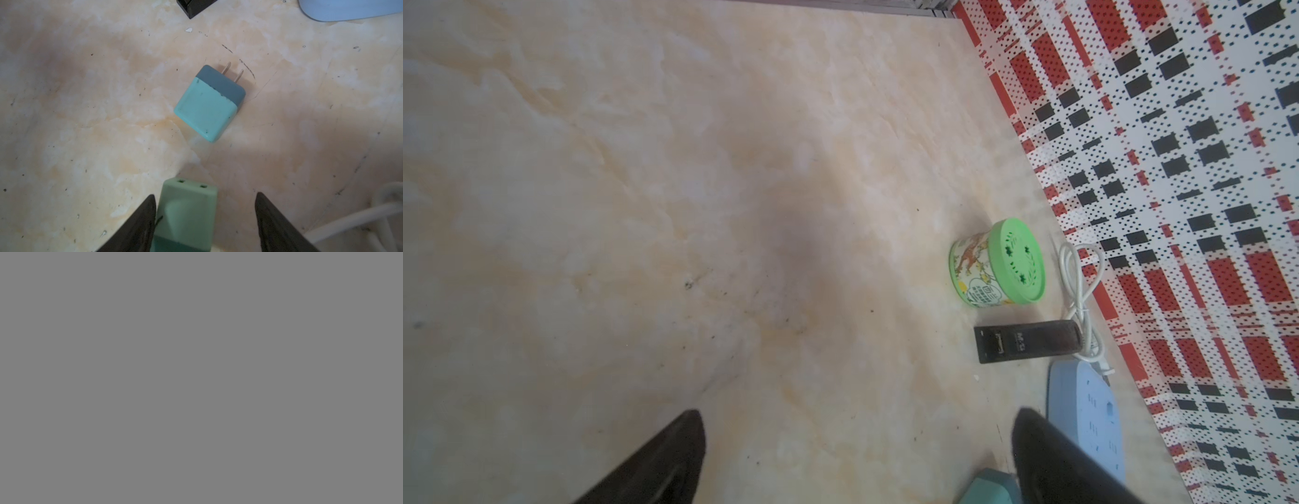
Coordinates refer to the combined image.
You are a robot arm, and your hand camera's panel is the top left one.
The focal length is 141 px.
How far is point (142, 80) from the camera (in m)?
0.150
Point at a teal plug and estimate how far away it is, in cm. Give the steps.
Pixel: (207, 106)
Edges: (191, 82), (236, 112)
Apparent span = √((236 − 191)² + (112 − 82)²) = 54 px
Real span ≈ 4.1 cm
Depth = focal length × real span / apparent span = 141 × 4.1 / 54 = 10.7 cm
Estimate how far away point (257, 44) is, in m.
0.138
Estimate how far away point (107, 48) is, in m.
0.166
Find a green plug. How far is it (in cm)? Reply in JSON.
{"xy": [187, 214], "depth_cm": 9.4}
